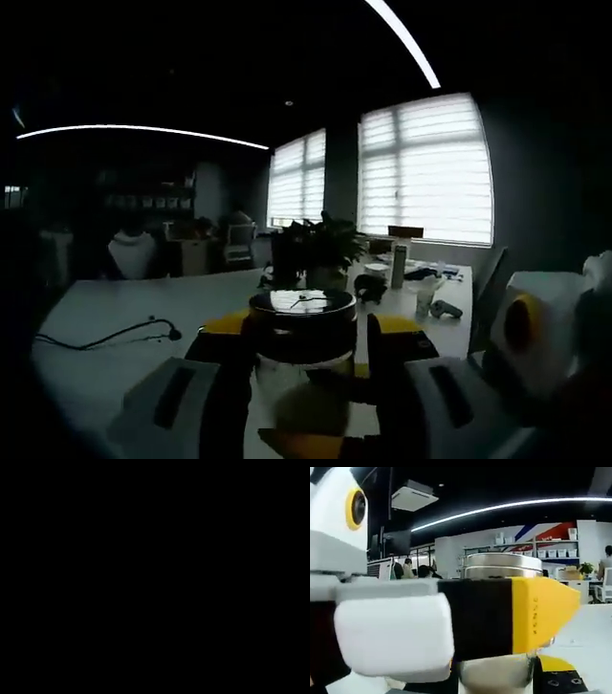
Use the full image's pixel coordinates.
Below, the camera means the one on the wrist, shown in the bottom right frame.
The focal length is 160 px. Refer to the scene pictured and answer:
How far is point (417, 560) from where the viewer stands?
6142 millimetres

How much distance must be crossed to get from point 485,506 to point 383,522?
159.49 inches

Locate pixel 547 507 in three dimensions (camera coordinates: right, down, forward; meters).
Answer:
(2.503, -2.277, 4.015)

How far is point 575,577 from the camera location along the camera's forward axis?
7.573ft

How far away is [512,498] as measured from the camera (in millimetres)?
3578

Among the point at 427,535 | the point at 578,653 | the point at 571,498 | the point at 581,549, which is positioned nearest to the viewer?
the point at 578,653

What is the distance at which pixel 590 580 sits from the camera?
2.108m

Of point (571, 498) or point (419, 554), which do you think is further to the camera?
point (419, 554)

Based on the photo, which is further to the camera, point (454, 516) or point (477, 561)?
point (454, 516)

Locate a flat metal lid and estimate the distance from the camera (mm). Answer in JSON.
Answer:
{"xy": [502, 563], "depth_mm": 78}

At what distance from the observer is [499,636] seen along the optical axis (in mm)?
48

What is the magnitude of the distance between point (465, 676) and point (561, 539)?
5240 mm

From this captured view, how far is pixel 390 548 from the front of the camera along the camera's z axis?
1926mm

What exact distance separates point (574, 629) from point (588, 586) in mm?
2257

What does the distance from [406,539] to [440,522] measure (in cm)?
340.9

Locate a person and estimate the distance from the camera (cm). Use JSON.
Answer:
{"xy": [610, 563], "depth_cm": 170.9}

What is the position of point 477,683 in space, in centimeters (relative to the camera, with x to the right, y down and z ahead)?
(0.7, 6.1, 8.2)

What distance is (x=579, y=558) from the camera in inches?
146.71

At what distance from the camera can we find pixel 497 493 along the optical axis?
3.336m
